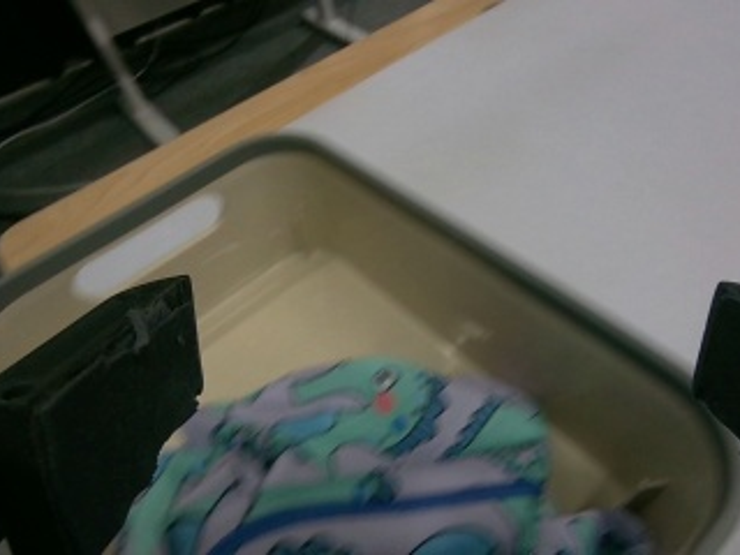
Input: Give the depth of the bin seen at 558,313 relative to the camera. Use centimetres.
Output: 22.4cm
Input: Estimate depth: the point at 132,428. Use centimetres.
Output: 7.3cm
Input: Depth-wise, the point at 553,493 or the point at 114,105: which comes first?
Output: The point at 553,493
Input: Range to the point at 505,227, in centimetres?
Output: 32.8cm
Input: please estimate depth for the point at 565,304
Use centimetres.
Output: 22.2cm
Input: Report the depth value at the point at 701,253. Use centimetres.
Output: 29.5cm
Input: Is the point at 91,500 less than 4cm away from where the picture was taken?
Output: No
